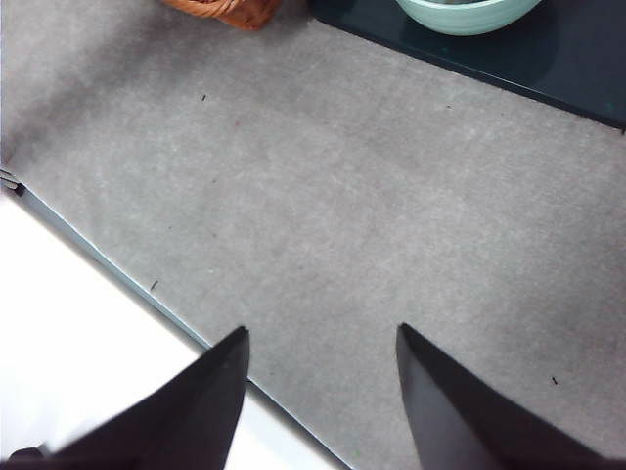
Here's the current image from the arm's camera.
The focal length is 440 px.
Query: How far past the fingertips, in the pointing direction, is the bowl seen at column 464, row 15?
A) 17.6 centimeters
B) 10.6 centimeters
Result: A
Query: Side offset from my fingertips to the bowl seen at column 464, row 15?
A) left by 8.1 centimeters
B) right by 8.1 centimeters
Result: B
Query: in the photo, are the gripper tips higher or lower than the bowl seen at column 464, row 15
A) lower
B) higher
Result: A
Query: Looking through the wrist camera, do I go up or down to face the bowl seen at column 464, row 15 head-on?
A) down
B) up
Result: B
